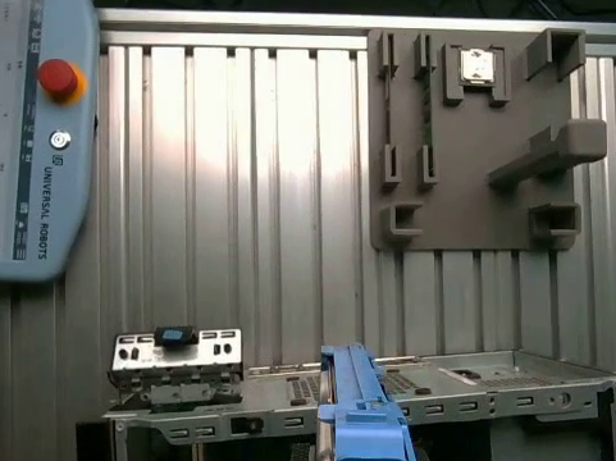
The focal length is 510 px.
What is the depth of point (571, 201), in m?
0.505
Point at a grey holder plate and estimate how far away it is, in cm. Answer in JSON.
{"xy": [475, 155], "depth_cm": 49.9}
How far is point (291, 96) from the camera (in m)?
0.492
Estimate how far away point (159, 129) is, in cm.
47.9
